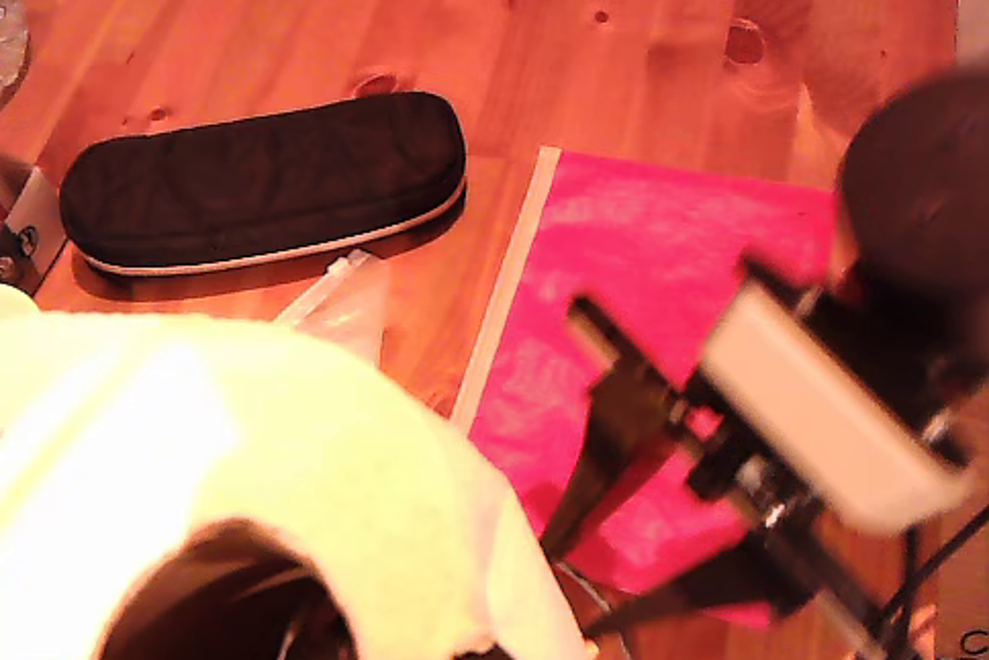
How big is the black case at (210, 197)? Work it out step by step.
Real size ≈ 23.4 cm
Edge pixels: (62, 222), (467, 155)
Apparent size = √((467 − 62)² + (222 − 155)²) = 411 px
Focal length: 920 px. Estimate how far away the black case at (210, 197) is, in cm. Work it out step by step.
Distance from the camera = focal length × real size / apparent size = 920 × 23.4 / 411 = 52.4 cm
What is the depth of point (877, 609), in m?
0.304
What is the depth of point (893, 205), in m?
0.244
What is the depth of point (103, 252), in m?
0.526
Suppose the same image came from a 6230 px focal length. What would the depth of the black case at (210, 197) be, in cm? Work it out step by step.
Distance from the camera = focal length × real size / apparent size = 6230 × 23.4 / 411 = 354.7 cm
